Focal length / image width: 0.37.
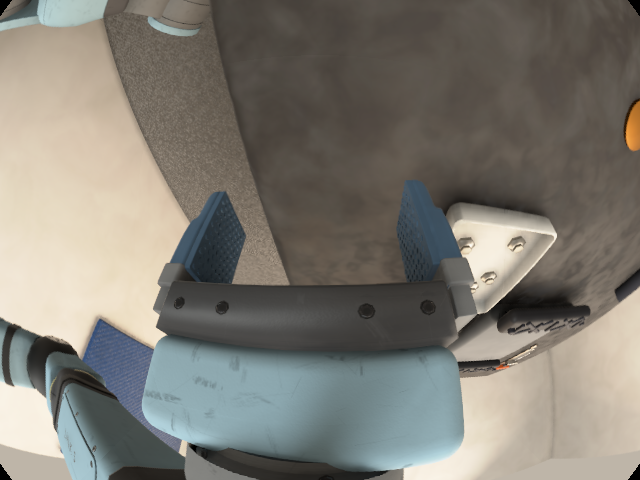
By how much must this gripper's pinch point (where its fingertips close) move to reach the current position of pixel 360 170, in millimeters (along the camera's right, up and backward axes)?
(33, 35, -40)

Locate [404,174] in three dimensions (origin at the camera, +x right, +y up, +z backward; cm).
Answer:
(6.3, 4.9, -16.4)

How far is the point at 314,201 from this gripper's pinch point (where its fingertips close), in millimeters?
74

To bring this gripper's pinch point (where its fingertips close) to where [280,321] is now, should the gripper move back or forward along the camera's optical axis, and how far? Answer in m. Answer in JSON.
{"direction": "back", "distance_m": 0.068}

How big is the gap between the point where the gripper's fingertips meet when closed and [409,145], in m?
0.082

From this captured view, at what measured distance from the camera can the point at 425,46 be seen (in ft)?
0.301

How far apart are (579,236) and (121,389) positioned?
6.172 feet

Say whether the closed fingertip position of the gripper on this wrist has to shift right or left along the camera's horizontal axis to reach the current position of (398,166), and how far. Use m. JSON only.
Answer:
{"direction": "right", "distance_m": 0.060}

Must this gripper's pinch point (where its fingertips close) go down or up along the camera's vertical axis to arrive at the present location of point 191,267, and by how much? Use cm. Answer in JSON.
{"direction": "down", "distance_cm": 2.8}

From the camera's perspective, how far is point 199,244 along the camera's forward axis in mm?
96

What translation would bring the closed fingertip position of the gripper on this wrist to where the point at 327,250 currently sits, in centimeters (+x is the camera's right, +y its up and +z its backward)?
(1.1, -2.8, -12.3)

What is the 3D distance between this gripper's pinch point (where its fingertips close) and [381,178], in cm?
7.1

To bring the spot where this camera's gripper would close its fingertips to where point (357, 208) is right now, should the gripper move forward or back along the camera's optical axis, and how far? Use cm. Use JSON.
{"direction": "forward", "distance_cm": 6.9}

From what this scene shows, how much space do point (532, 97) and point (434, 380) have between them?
0.573ft

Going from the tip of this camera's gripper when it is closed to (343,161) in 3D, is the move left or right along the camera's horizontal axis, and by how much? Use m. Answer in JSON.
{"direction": "right", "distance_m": 0.020}

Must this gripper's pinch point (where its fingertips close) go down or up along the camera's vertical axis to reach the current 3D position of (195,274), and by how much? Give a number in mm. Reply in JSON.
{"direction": "down", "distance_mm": 32}

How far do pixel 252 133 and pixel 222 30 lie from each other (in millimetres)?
82

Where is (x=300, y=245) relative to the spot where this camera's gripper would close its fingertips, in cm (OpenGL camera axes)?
(-1.9, -2.3, -12.5)

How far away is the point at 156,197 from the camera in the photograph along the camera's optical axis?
1.248 metres

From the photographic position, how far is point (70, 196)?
0.641 metres
